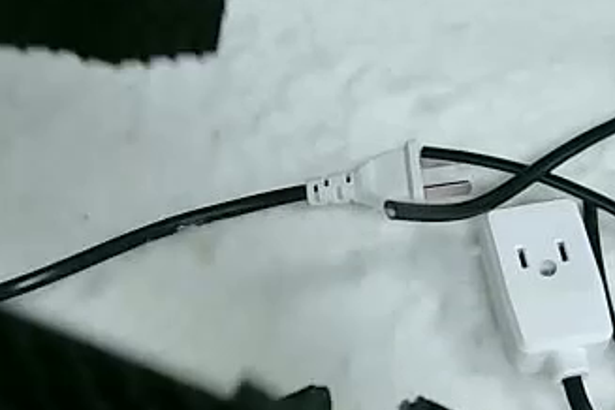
Guess the length of the white plug at (538, 262).
Options: 8 cm | 5 cm
5 cm
Judging by the image, how wide do you think the white plug at (538, 262) is? Roughly is fine.
3 cm
Depth reading at the white plug at (538, 262)?
Options: 24 cm | 86 cm | 46 cm | 13 cm
24 cm
